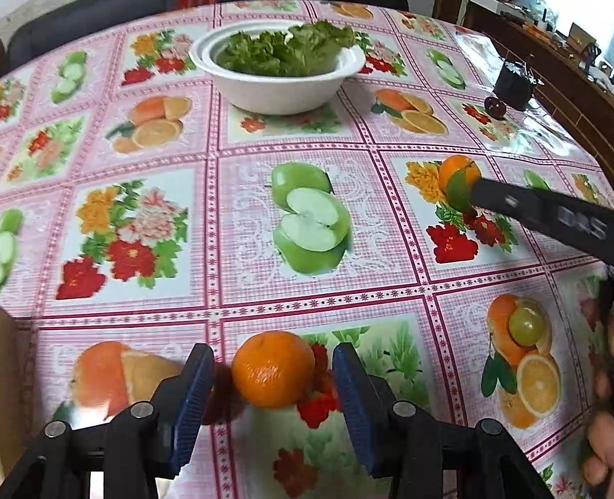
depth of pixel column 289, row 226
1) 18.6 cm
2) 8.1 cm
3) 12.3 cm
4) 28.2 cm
1

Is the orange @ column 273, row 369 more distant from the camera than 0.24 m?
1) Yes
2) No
2

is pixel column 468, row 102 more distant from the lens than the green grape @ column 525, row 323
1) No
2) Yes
2

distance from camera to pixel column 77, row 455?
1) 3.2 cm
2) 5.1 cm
2

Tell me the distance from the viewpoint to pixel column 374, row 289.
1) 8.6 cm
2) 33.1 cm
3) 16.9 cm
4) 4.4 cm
3

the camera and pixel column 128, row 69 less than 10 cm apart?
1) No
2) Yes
1

